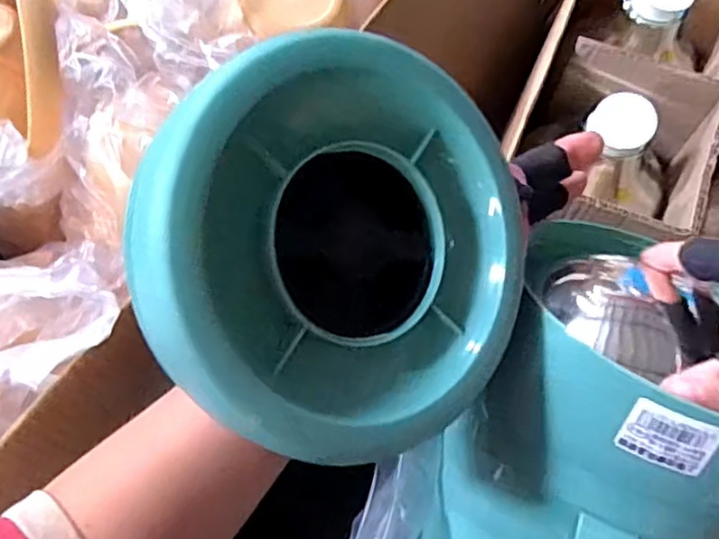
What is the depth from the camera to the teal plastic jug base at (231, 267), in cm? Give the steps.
Edges: (328, 28), (331, 466)
Physical span across the line of sight ≈ 16.1 cm
Span in pixels = √((331 - 328)² + (466 - 28)²) = 438 px
Focal length ≈ 660 px
Depth = focal length × physical span / span in pixels = 660 × 16.1 / 438 = 24.3 cm
